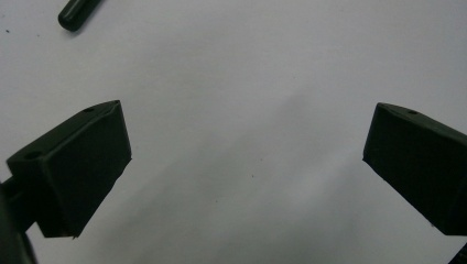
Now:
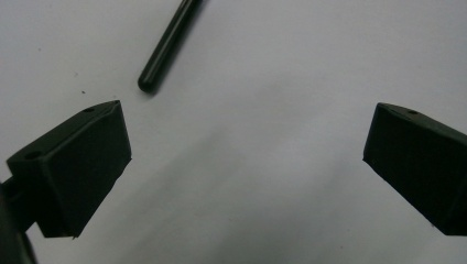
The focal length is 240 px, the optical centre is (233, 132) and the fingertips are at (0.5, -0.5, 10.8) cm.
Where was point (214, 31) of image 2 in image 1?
out of view
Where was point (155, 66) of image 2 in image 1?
[77, 4]
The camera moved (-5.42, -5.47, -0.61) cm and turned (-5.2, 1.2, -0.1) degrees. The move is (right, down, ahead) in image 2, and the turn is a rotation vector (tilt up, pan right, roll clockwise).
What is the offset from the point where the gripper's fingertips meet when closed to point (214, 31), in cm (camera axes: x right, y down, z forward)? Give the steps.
Match in image 1: out of view, so can't triangulate
Depth by eye ~ 16.4 cm
Right of the camera = (x - centre x) * depth / focal length = (214 - 233) * 16.4 / 240 = -1.3 cm
Down from the camera = (y - centre y) * depth / focal length = (31 - 132) * 16.4 / 240 = -6.9 cm
From the fingertips = (right, down, depth) - fingertips = (-1.3, -6.9, 16.4) - (0.5, -0.5, 10.8) = (-1.8, -6.4, 5.6) cm
Between the fingers? no
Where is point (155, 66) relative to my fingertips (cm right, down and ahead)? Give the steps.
Match in image 1: (77, 4)
Lens distortion: small
With the camera's turn undone = (77, 4) rotated by (5.2, -1.2, 0.1) degrees = (61, -28)
Shift in x = 61 - 155 = -94 px
Pixels from centre = 61 - 233 = -172 px
Depth = (focal length * move right - pixels from centre * move ahead) / shift = (240 * (-5.42) - (-172) * (-0.61)) / (-94) = (-1300.8 - 104.92) / (-94) = -1405.72 / (-94) = 15.0 cm
Right of the camera = (x - centre x) * depth / focal length = (155 - 233) * 15.0 / 240 = -4.9 cm
Down from the camera = (y - centre y) * depth / focal length = (66 - 132) * 15.0 / 240 = -4.1 cm
From the fingertips = (right, down, depth) - fingertips = (-4.9, -4.1, 15.0) - (0.5, -0.5, 10.8) = (-5.4, -3.6, 4.2) cm
Between the fingers? no
